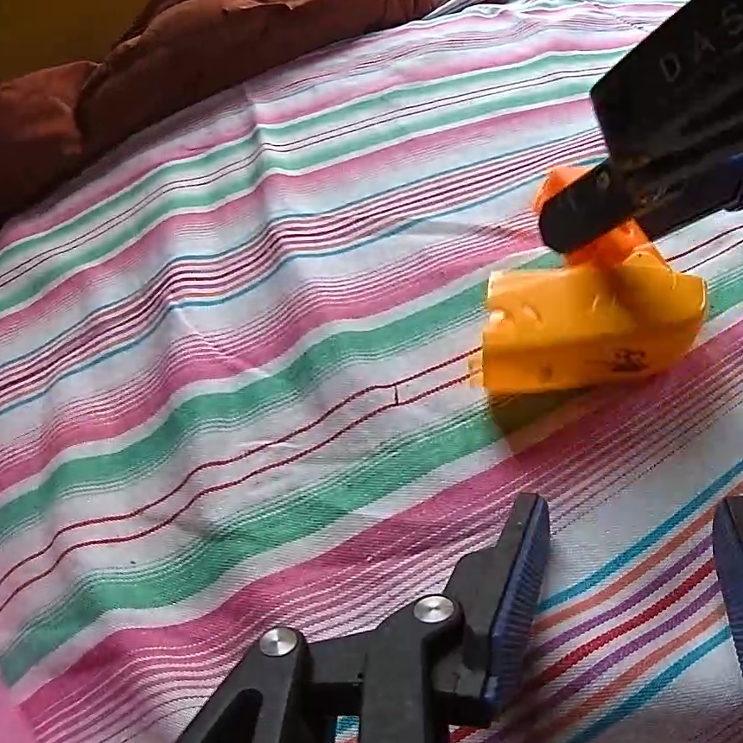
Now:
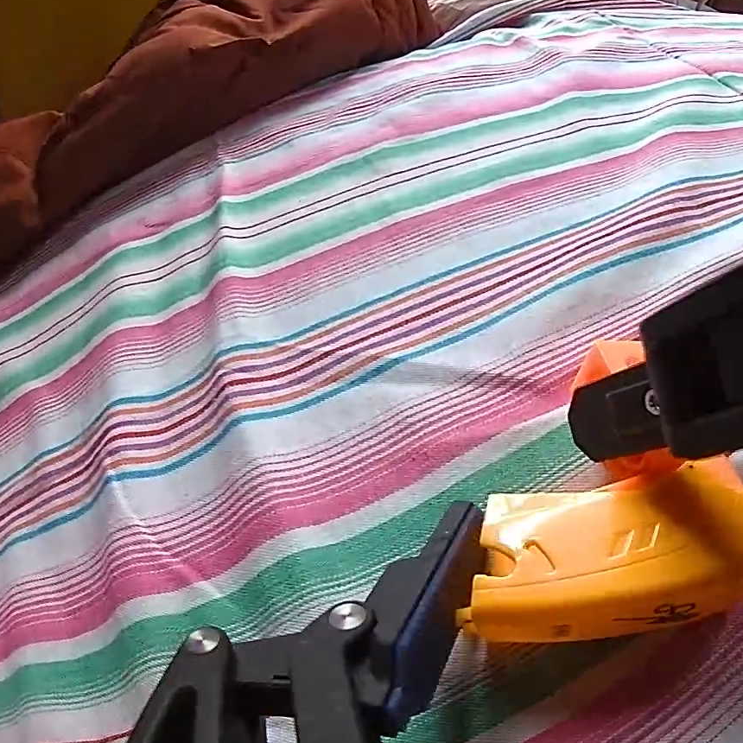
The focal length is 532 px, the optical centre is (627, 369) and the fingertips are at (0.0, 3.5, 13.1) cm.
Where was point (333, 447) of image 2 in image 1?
[369, 273]
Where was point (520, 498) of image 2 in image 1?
[514, 275]
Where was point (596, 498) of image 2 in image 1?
[569, 272]
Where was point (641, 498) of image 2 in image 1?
[602, 274]
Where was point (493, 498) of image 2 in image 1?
[494, 275]
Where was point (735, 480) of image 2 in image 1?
[672, 269]
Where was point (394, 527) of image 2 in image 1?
[418, 317]
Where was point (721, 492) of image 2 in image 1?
[662, 274]
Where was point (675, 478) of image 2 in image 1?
[627, 265]
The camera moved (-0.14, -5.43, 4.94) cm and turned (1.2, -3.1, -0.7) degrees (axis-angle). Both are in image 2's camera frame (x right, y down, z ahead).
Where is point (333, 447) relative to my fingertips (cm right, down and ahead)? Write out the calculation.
In image 1: (369, 273)
Lens distortion: too large to triangulate
Depth by eye ≈ 13.1 cm
Right of the camera ≈ -8.2 cm
Down from the camera ≈ 2.2 cm
Offset = (right, down, depth) - fingertips = (-8.2, 2.2, 13.1) - (0.0, 3.5, 13.1) = (-8.2, -1.3, 0.0) cm
Is that point where the fingertips would close? no
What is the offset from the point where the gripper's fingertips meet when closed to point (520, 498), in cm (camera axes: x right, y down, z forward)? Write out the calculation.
In image 1: (514, 275)
Lens distortion: small
With the camera's turn undone = (514, 275) rotated by (-1.2, 3.1, 0.7) degrees = (545, 286)
Parallax in y = 286 - 498 = -212 px
Pixels from centre = 286 - 369 = -83 px
Depth = (focal length × move down - pixels from centre × move ahead) / parallax = (532 × (-5.43) - (-83) × 4.94) / (-212) = (-2888.76 - (-410.02)) / (-212) = -2478.74 / (-212) = 11.7 cm
Right of the camera = (x - centre x) × depth / focal length = (520 - 627) × 11.7 / 532 = -2.4 cm
Down from the camera = (y - centre y) × depth / focal length = (498 - 369) × 11.7 / 532 = 2.8 cm
Offset = (right, down, depth) - fingertips = (-2.4, 2.8, 11.7) - (0.0, 3.5, 13.1) = (-2.4, -0.7, -1.4) cm
Is that point where the fingertips would close? maybe
